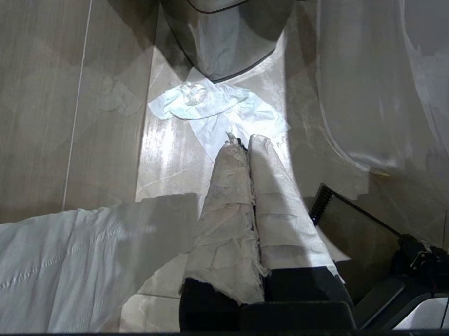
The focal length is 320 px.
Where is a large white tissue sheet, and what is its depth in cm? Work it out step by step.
Location: (223, 108)
Edges: (199, 141), (240, 87)
Apparent size = √((240 − 199)² + (141 − 87)²) = 68 px
Real size ≈ 13.5 cm
Distance from the camera = focal length × real size ÷ apparent size = 320 × 13.5 ÷ 68 = 63.5 cm
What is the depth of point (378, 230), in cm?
63.5
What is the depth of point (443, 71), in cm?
23.6
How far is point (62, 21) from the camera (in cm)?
31.6
